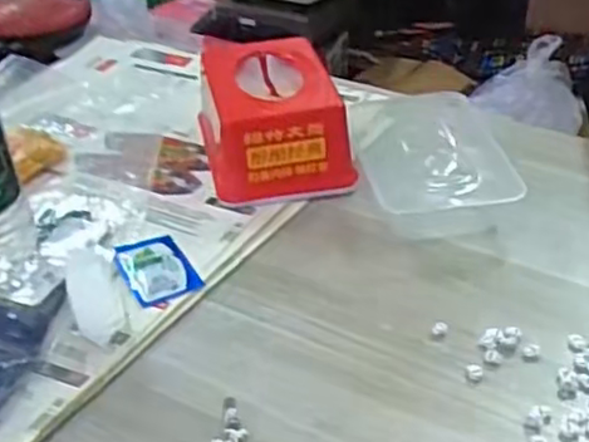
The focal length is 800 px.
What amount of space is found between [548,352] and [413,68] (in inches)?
57.82

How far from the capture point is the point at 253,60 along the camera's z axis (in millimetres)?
653

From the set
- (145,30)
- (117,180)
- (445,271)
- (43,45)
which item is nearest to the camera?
(445,271)

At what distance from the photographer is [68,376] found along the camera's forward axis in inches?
18.58

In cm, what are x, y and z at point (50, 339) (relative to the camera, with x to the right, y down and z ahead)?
(-14.8, 7.2, 49.4)

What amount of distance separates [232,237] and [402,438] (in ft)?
0.666

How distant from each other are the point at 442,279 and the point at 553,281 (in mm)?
77

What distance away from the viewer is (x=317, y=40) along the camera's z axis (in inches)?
70.53

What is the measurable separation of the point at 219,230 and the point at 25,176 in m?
0.162

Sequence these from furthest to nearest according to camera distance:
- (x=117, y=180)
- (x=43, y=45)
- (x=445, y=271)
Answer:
(x=43, y=45) > (x=117, y=180) > (x=445, y=271)

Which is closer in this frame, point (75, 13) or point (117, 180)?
point (117, 180)

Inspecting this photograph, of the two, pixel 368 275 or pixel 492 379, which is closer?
pixel 492 379

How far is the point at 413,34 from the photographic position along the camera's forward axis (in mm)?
1912

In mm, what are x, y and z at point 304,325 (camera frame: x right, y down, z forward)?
(7, 68, 518)

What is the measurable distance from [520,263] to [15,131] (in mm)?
401

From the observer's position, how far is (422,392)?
47.0cm

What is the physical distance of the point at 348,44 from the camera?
6.042ft

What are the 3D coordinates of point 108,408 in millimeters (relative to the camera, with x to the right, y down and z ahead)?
(-106, 107, 462)

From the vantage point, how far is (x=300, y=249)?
0.577m

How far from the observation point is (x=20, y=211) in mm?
532

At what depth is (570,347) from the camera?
49.5cm

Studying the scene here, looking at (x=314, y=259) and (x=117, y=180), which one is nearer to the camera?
(x=314, y=259)

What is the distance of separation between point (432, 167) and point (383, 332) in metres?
0.169
